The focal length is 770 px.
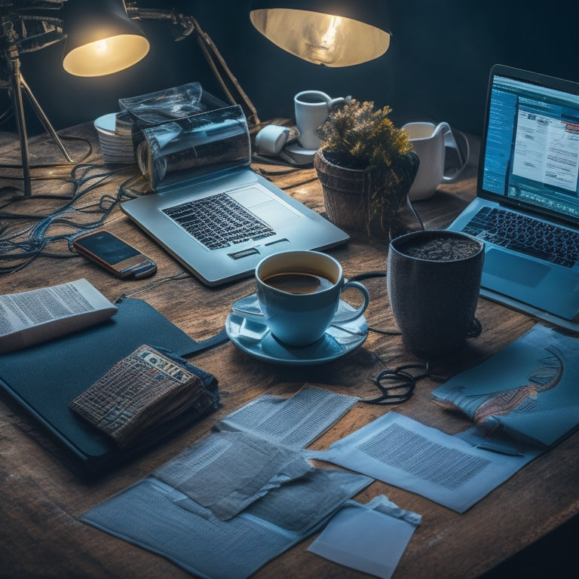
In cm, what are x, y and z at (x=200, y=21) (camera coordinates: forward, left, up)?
(218, 25, 76)

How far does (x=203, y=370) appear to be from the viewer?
43.4 inches

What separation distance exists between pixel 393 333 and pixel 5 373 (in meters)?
0.60

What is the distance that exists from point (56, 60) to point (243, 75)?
20.8 inches

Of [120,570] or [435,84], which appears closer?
[120,570]

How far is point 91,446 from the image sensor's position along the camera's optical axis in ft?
3.20

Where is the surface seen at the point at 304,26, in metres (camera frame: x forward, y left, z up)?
(1.70, -0.03, 0.58)

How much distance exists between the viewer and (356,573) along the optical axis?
2.70 feet

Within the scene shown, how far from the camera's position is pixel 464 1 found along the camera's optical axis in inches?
75.6

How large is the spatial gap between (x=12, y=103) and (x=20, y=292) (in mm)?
946

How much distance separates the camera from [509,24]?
185 cm

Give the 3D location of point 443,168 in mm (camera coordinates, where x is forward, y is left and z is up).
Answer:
(1685, -339, 266)

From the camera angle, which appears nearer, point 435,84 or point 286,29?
point 286,29

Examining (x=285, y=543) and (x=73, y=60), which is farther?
(x=73, y=60)

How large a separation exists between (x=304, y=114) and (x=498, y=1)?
0.54 meters

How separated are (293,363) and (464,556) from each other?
1.29ft

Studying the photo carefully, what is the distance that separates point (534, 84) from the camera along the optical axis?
137 centimetres

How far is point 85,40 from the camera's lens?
1570mm

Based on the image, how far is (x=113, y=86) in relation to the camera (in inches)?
87.5

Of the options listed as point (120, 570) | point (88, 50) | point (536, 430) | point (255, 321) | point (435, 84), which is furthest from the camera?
point (435, 84)

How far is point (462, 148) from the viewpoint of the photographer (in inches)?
71.7

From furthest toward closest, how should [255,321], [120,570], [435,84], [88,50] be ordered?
[435,84]
[88,50]
[255,321]
[120,570]

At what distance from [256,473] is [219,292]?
0.47 m
